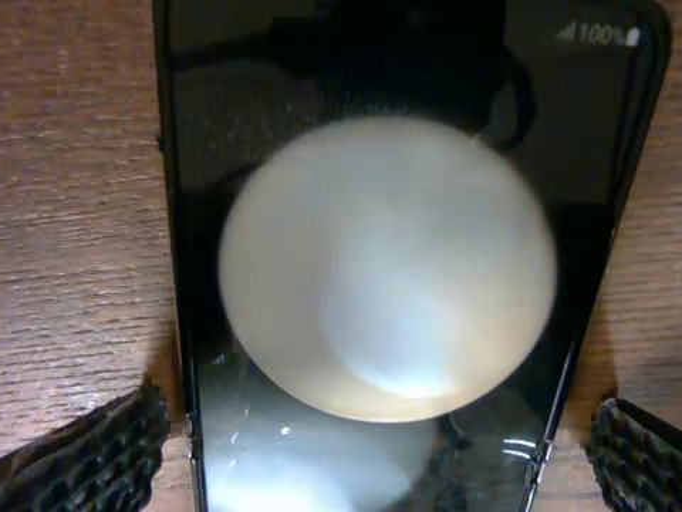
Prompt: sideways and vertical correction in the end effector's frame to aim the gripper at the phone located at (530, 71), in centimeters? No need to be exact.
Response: It's 2 cm right and 7 cm up.

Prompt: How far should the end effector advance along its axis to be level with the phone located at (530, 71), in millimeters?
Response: About 7 mm along the axis.

